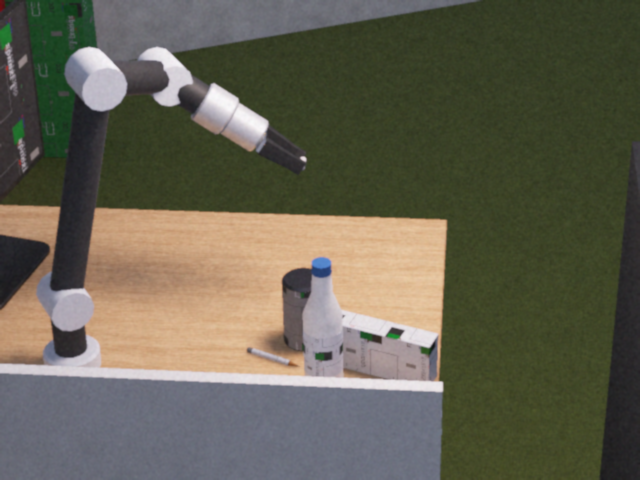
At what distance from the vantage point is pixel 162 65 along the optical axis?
2.516 meters

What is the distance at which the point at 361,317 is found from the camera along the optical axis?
2.549m

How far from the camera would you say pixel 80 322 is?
251.3cm

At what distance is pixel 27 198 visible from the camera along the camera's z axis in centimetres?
474.4

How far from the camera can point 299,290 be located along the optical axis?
254.8 centimetres

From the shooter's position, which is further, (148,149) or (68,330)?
(148,149)

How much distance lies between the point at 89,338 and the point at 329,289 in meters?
0.424

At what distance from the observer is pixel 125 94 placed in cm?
243.1

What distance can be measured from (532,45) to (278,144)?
304.1cm

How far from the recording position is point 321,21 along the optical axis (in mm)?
5663

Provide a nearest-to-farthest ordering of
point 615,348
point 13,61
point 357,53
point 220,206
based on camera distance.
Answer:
point 13,61 → point 615,348 → point 220,206 → point 357,53

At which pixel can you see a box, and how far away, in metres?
[388, 349], 2.517 metres

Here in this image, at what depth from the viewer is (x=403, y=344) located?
2.499m

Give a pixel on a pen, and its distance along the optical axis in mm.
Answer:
(271, 357), 2591 mm

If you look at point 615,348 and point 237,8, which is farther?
point 237,8

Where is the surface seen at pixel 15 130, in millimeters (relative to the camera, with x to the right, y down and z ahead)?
(-528, -190, 2845)

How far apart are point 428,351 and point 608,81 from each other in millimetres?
2992

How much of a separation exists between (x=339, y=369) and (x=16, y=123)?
2.522ft

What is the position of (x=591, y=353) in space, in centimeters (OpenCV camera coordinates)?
(67.3, 28.1, 406.7)
